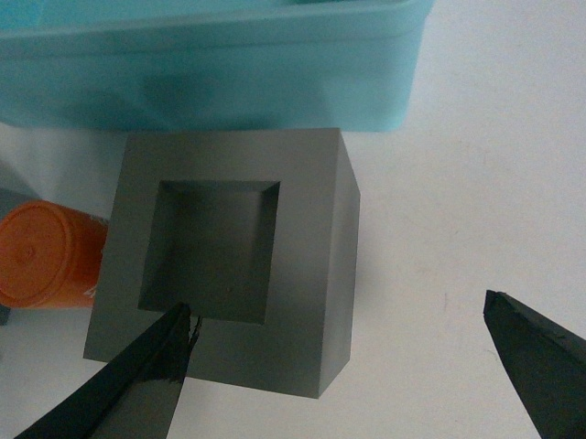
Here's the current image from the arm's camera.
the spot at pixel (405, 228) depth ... 0.197 meters
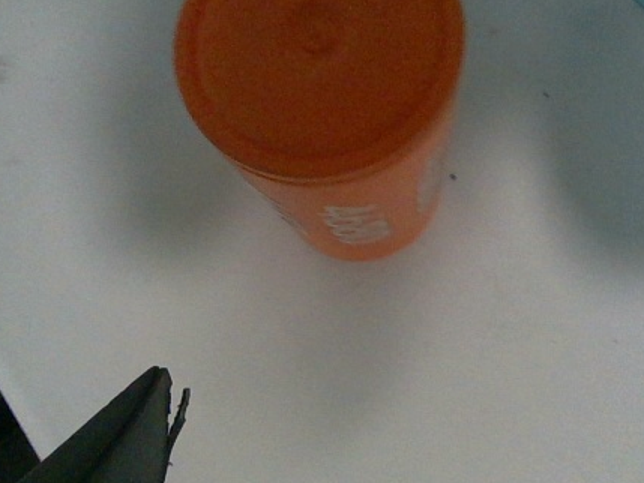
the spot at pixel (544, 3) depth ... 0.179 meters
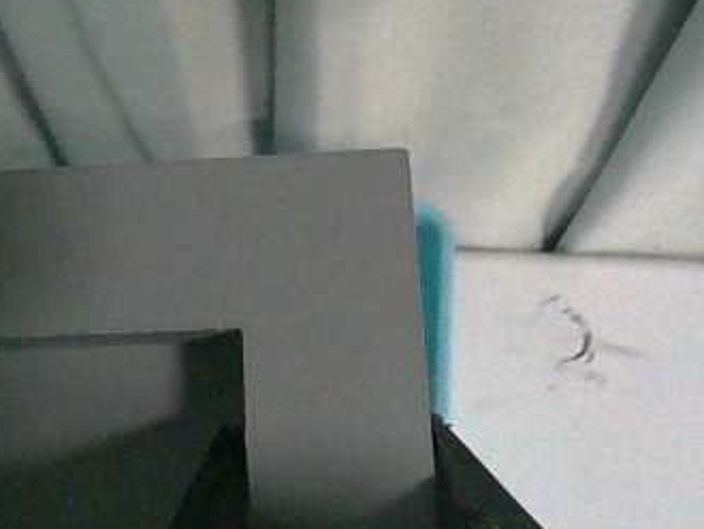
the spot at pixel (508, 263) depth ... 0.386 meters
